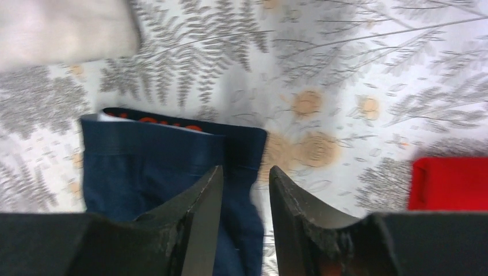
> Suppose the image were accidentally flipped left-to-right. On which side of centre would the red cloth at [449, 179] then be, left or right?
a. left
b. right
a
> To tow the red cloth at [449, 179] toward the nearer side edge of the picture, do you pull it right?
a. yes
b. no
a
